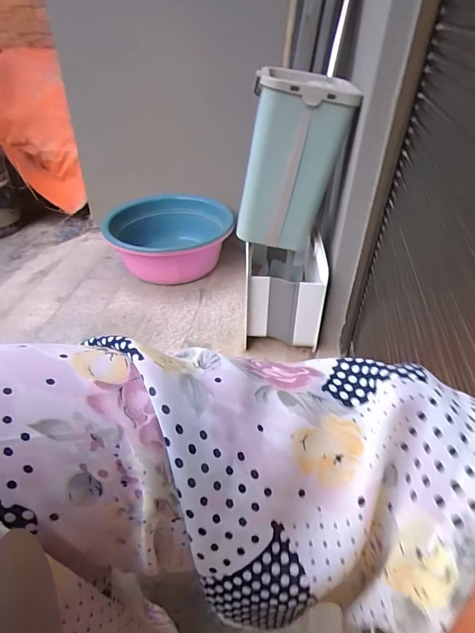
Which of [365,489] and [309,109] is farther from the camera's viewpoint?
[309,109]

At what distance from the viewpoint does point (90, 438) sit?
15.1cm

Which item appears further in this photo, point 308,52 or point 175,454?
point 308,52

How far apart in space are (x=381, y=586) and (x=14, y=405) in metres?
0.162

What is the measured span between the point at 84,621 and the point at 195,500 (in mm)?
65

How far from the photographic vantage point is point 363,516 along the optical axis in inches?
6.34

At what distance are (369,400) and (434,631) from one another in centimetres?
8.6

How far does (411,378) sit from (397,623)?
0.316 ft

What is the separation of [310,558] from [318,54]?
137.1cm

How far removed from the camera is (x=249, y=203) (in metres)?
1.080

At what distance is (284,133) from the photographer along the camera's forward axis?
37.10 inches

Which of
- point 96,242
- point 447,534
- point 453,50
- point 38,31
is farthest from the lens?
point 38,31

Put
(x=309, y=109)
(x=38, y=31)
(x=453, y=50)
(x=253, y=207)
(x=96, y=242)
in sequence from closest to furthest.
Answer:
(x=453, y=50), (x=309, y=109), (x=253, y=207), (x=96, y=242), (x=38, y=31)

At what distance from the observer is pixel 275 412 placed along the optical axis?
0.180 metres

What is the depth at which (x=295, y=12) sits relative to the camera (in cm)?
118.8

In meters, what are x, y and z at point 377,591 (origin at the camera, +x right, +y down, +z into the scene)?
(0.057, 0.112, 0.162)

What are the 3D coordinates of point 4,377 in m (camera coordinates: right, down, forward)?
(-0.092, 0.024, 0.157)

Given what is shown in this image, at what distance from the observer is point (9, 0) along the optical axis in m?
2.007

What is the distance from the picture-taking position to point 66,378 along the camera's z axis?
6.33 inches

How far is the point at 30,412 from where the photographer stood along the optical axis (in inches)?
5.89

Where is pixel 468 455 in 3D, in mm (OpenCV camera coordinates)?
(91, 55, 156)

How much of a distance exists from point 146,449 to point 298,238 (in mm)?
990
